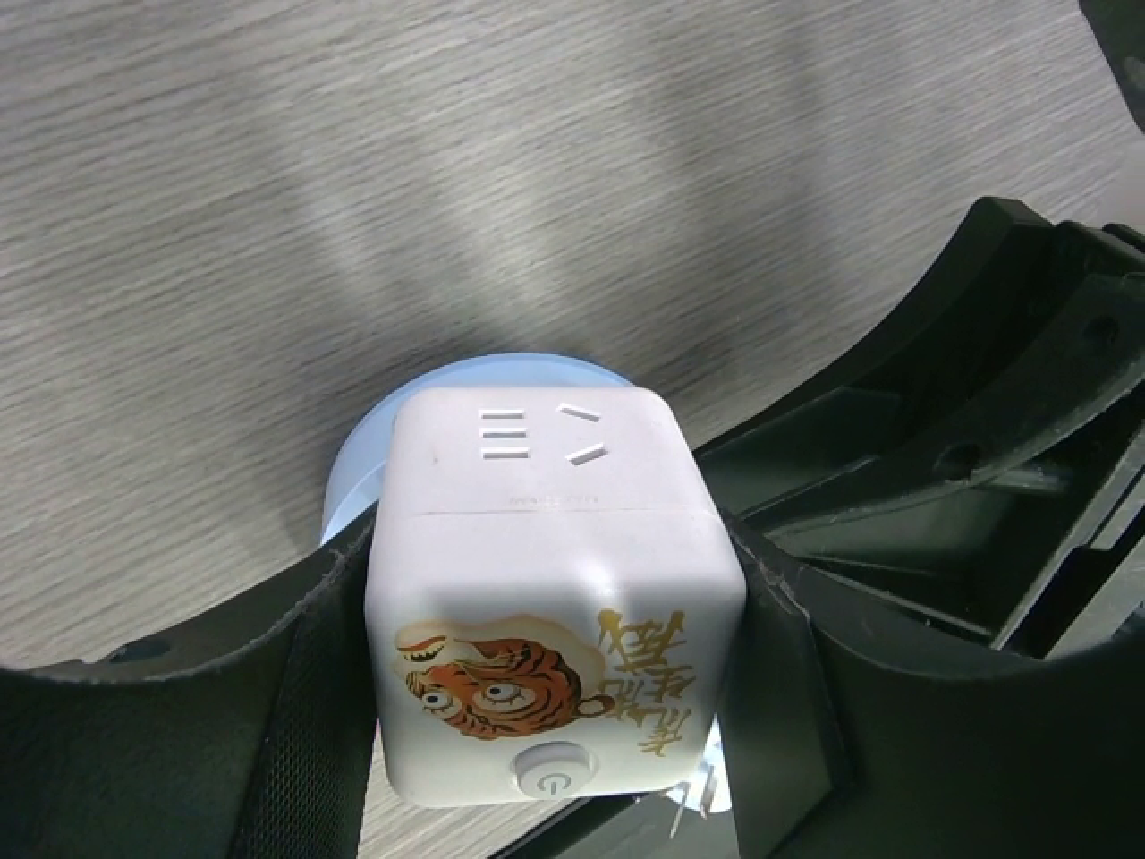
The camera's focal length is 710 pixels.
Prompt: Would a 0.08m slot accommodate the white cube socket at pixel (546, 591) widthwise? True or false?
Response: True.

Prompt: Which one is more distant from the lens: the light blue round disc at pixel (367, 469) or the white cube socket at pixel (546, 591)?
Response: The light blue round disc.

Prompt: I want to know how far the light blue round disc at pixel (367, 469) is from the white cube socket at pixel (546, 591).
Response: 0.086m.

